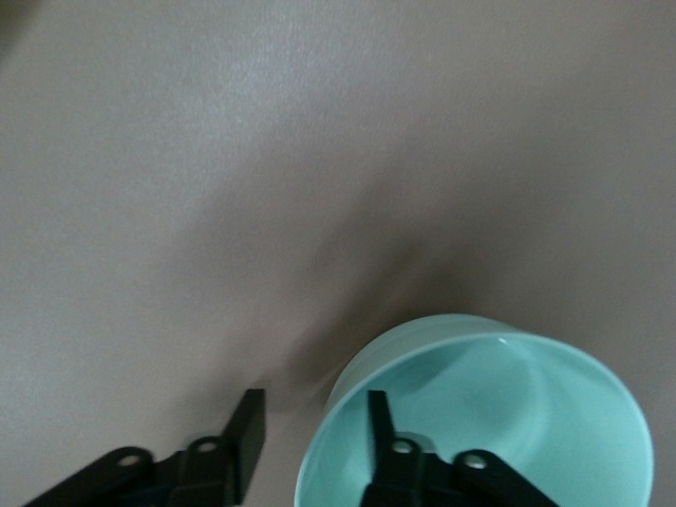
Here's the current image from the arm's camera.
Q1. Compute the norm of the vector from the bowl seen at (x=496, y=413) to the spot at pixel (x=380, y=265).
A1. ~8 cm

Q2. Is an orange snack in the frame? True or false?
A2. false

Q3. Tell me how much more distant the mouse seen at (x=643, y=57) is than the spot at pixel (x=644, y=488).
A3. not found

